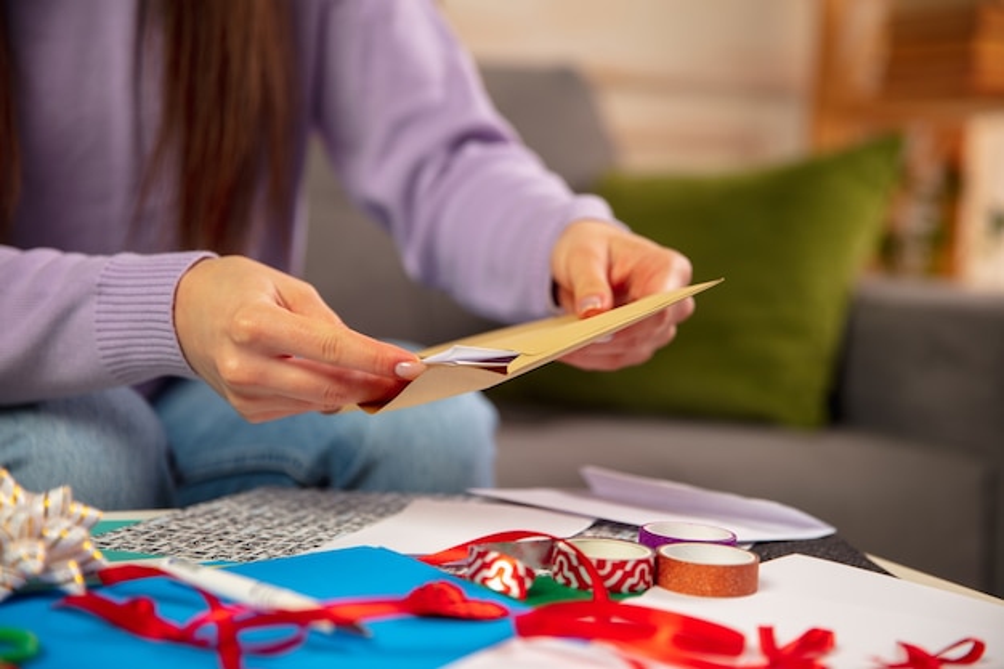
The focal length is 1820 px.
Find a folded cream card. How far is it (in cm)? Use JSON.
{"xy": [520, 350], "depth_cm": 102.3}
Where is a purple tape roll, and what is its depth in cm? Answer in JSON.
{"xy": [684, 535], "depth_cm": 102.4}
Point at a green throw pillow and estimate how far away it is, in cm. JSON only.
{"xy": [757, 297], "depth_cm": 198.8}
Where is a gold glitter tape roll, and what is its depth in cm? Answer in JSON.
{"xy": [708, 570], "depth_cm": 94.1}
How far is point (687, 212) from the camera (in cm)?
205.7
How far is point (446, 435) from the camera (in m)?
1.331
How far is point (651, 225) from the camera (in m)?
2.068
